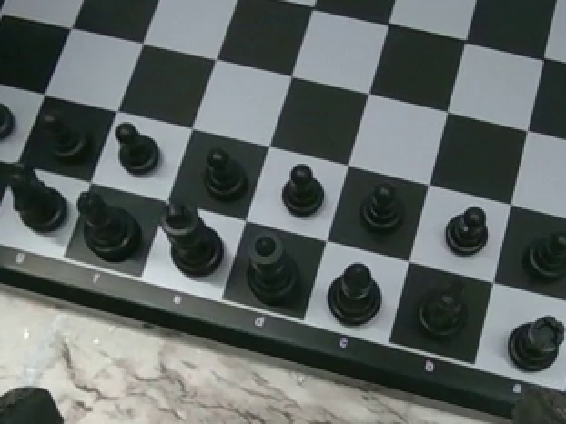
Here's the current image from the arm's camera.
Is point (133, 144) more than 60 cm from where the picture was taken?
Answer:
No
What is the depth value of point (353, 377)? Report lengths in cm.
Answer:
Approx. 28.2 cm
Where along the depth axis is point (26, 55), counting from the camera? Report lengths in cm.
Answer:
Approx. 33.8 cm
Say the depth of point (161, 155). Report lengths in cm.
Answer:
Approx. 31.5 cm
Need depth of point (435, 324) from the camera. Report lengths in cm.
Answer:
Approx. 27.5 cm
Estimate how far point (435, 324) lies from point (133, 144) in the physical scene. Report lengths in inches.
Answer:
Approx. 5.1 in
